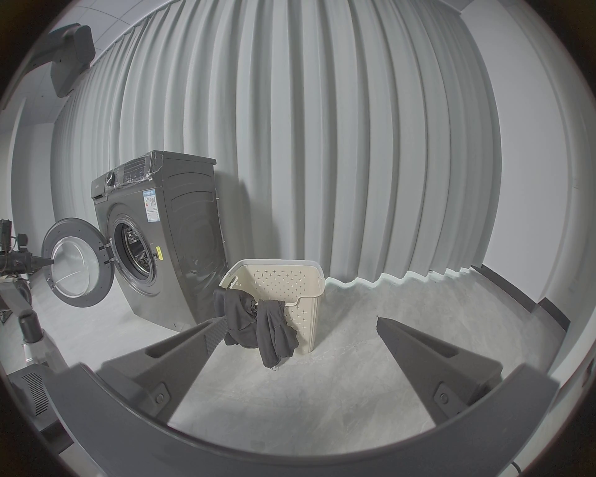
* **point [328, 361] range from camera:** 581 mm
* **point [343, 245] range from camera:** 1038 mm
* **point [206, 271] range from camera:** 715 mm
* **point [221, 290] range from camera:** 506 mm
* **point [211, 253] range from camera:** 772 mm
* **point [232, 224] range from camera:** 1020 mm
